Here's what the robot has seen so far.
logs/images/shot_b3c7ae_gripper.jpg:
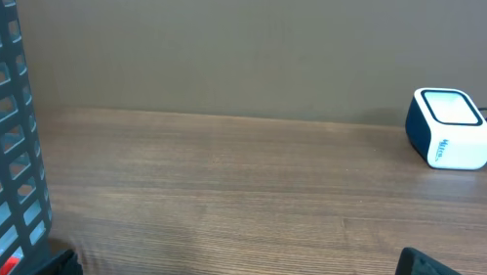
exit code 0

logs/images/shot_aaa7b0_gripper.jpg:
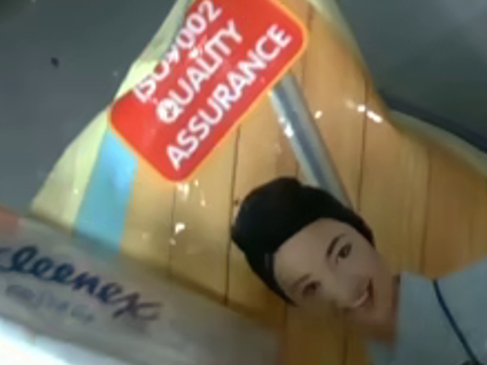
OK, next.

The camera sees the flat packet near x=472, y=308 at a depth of 10.1 cm.
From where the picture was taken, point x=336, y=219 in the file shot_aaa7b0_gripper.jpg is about 10.1 cm away.
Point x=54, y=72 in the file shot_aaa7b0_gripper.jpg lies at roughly 13.7 cm from the camera.
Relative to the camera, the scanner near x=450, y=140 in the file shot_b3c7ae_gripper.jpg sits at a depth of 45.5 cm.
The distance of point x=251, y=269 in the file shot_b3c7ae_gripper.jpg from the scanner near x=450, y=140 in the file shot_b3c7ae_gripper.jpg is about 35.0 cm.
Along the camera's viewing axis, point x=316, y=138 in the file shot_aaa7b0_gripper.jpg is 10.1 cm out.
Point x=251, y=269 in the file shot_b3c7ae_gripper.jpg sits 30.2 cm from the camera.
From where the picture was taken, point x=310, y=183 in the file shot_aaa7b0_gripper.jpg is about 10.2 cm away.
